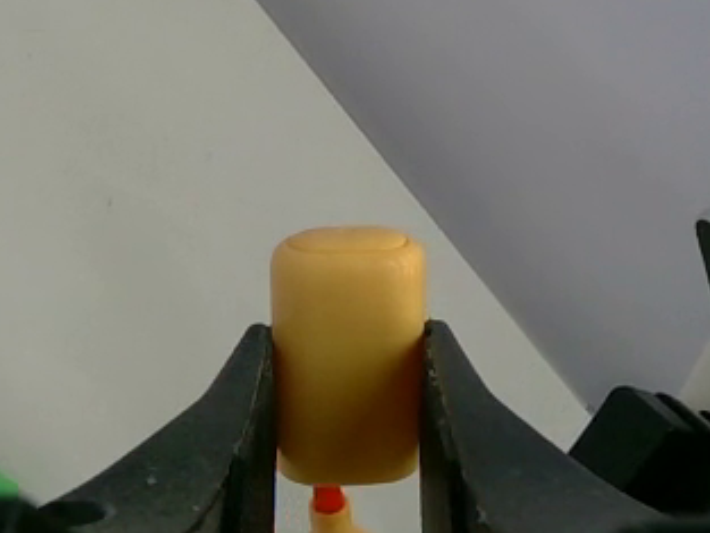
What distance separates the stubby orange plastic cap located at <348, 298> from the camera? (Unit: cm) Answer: 13.1
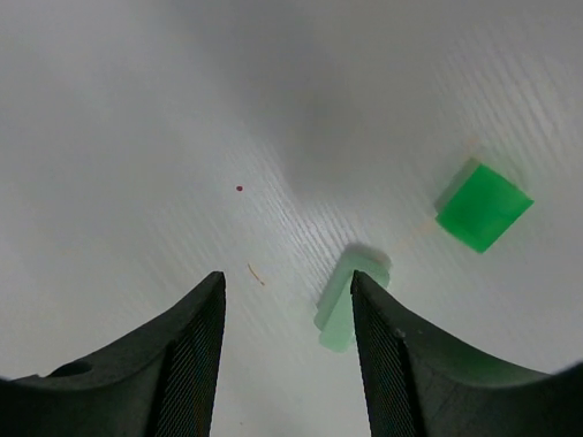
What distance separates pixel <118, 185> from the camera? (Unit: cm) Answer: 22.5
